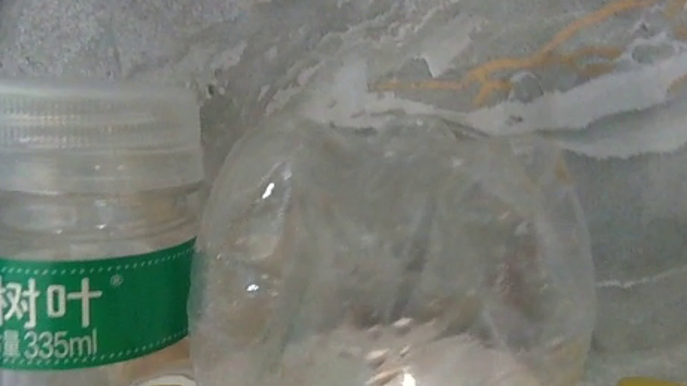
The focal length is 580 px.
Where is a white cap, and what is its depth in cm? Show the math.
Position in the image: (30, 136)
Edge pixels: (77, 192), (80, 80)
Size in the image = √((80 − 77)² + (192 − 80)²) = 112 px
Actual size ≈ 1.8 cm
Depth = focal length × actual size / size in the image = 580 × 1.8 / 112 = 9.3 cm
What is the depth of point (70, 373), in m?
0.095
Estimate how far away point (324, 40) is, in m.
0.124
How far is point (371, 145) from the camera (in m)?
0.121
